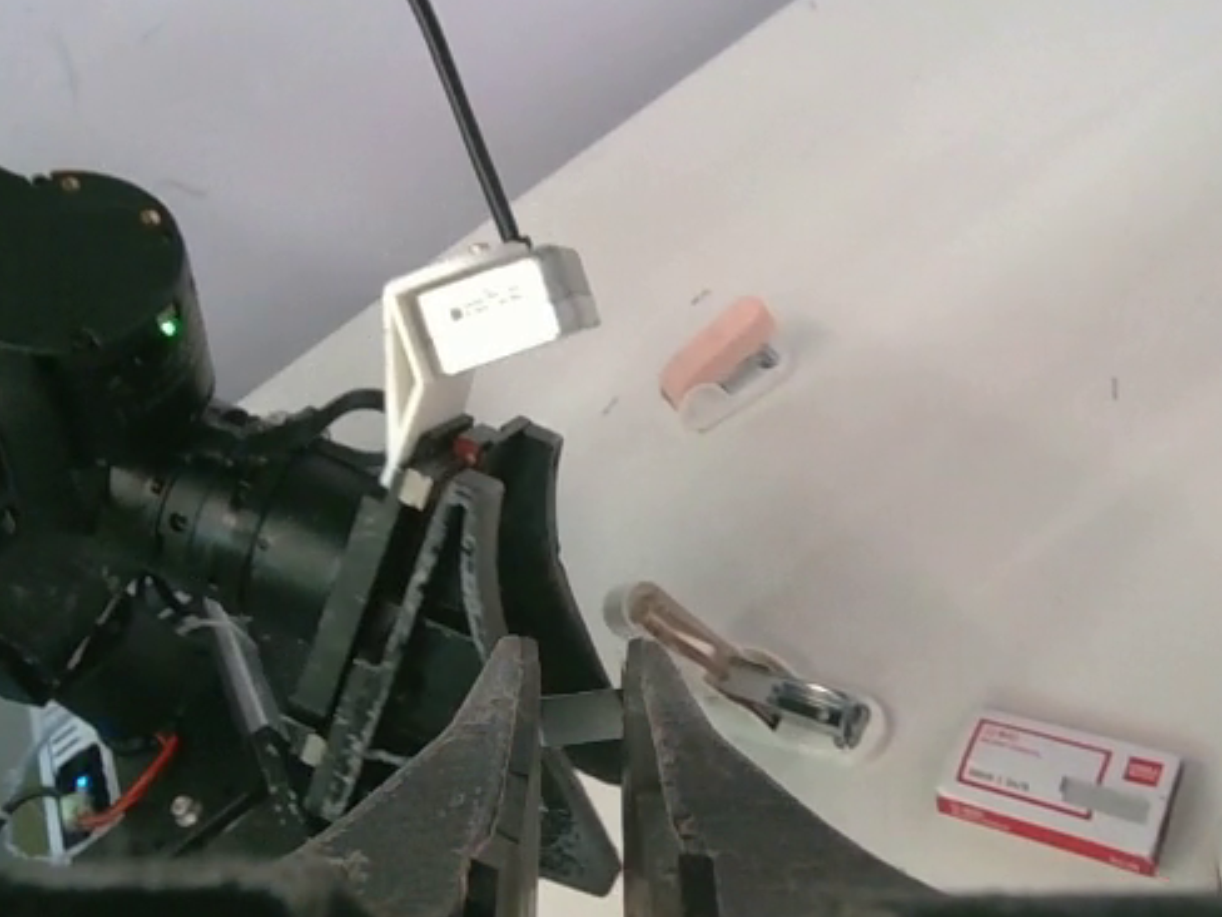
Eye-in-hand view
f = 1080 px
**Ignore everything else; how wide is the box @ (1055, 785)? (Unit: centimetres) No need to be exact. Reply in plain English.**
The real width of the box @ (1055, 785) is roughly 4 centimeters.

**Work out how far the box @ (1055, 785) is from the camera's viewpoint. (Unit: centimetres) No need to be exact. Reply in plain English.**
Looking through the camera, the box @ (1055, 785) is about 34 centimeters away.

